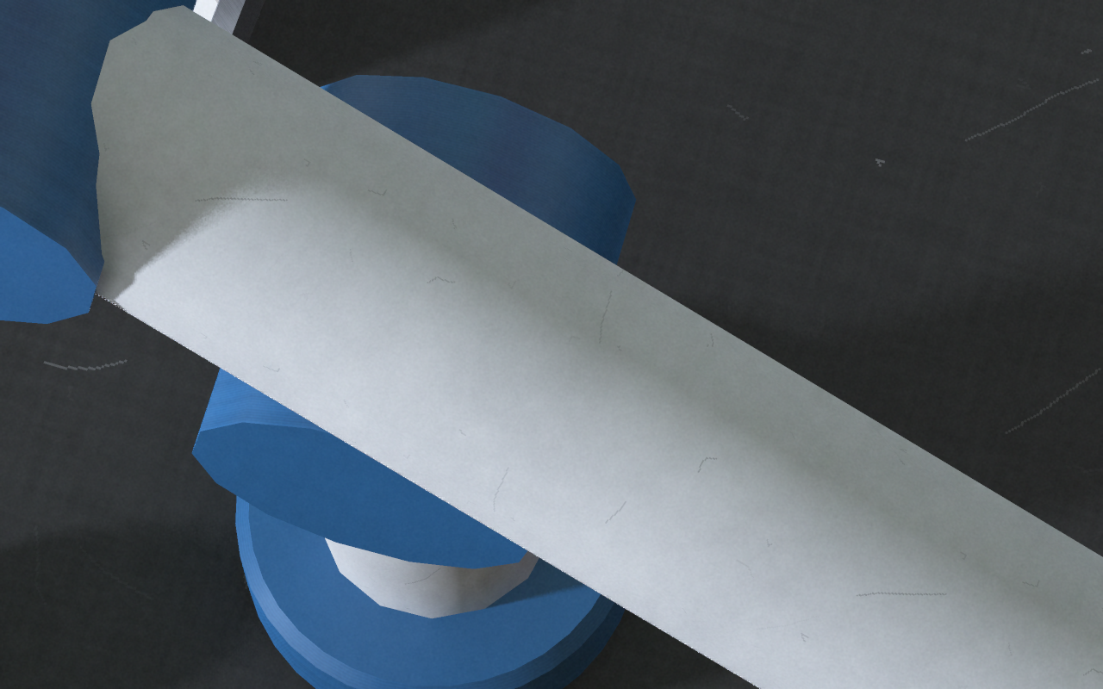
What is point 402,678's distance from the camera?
1.103 meters

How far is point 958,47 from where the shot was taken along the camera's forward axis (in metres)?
1.208

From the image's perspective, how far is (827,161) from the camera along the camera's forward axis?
1.195m

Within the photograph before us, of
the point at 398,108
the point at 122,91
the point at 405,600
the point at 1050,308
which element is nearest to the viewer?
the point at 122,91

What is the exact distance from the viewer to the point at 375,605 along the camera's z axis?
3.645ft

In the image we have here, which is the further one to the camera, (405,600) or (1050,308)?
(1050,308)

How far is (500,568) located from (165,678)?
115 mm

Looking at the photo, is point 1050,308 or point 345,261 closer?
point 345,261

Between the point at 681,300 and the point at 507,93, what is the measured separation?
0.277ft

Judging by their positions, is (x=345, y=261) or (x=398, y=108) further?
(x=398, y=108)

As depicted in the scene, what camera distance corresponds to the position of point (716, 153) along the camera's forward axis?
119.7 centimetres

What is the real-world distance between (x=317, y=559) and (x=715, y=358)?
24.8 centimetres

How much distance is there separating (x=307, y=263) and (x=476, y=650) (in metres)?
0.250

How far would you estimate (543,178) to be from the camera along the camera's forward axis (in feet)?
3.172

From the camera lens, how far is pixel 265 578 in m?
1.114

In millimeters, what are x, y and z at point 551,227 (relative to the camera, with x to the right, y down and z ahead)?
(0, -27, 910)

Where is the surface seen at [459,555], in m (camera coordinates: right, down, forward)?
(-0.023, 0.053, 0.998)

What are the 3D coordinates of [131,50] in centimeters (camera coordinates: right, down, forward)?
(-9.3, -6.5, 88.2)

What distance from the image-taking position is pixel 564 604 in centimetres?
111.0

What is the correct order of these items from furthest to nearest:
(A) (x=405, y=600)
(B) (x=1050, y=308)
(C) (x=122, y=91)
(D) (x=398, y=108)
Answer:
(B) (x=1050, y=308)
(A) (x=405, y=600)
(D) (x=398, y=108)
(C) (x=122, y=91)

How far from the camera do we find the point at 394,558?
1.066 metres

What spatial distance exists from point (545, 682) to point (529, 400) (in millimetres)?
247

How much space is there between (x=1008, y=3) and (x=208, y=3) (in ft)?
0.799
